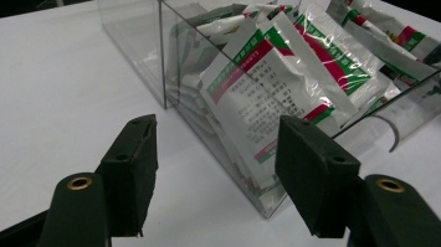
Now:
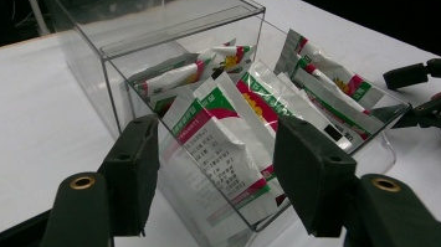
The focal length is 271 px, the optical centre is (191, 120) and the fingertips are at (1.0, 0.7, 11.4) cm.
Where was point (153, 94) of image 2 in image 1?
[204, 39]
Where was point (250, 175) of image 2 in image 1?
[310, 102]
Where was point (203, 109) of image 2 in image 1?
[264, 40]
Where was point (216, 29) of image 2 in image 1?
out of view
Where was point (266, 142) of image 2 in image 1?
[321, 79]
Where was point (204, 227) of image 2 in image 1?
[251, 165]
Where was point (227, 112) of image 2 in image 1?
[283, 49]
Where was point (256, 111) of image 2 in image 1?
[312, 50]
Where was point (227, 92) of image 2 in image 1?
[284, 32]
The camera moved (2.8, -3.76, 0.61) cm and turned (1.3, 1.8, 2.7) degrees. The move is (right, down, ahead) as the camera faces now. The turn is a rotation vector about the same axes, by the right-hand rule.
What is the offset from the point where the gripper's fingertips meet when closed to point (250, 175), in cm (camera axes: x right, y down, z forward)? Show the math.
In image 1: (310, 102)
Lens distortion: small
Corrected for the turn = (310, 102) rotated by (-1.3, -1.8, -2.7) degrees = (299, 103)
Shift in y = 103 - 175 = -72 px
Pixels from centre = 103 - 120 = -17 px
Depth = (focal length × move down - pixels from centre × move ahead) / shift = (271 × (-3.76) - (-17) × 0.61) / (-72) = (-1018.96 - (-10.37)) / (-72) = -1008.59 / (-72) = 14.0 cm
Right of the camera = (x - centre x) × depth / focal length = (250 - 191) × 14.0 / 271 = 3.0 cm
Down from the camera = (y - centre y) × depth / focal length = (175 - 120) × 14.0 / 271 = 2.8 cm
Offset = (right, down, depth) - fingertips = (3.0, 2.8, 14.0) - (1.0, 0.7, 11.4) = (2.0, 2.1, 2.6) cm
Would the fingertips close on that exact spot? no
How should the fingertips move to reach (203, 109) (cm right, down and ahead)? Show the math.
In image 1: (264, 40)
Lens distortion: small
Corrected for the turn = (264, 40) rotated by (-1.3, -1.8, -2.7) degrees = (251, 44)
Shift in y = 44 - 109 = -65 px
Pixels from centre = 44 - 120 = -76 px
Depth = (focal length × move down - pixels from centre × move ahead) / shift = (271 × (-3.76) - (-76) × 0.61) / (-65) = (-1018.96 - (-46.36)) / (-65) = -972.6 / (-65) = 15.0 cm
Right of the camera = (x - centre x) × depth / focal length = (203 - 191) × 15.0 / 271 = 0.7 cm
Down from the camera = (y - centre y) × depth / focal length = (109 - 120) × 15.0 / 271 = -0.6 cm
Offset = (right, down, depth) - fingertips = (0.7, -0.6, 15.0) - (1.0, 0.7, 11.4) = (-0.3, -1.3, 3.6) cm
Would the fingertips close on that exact spot? no
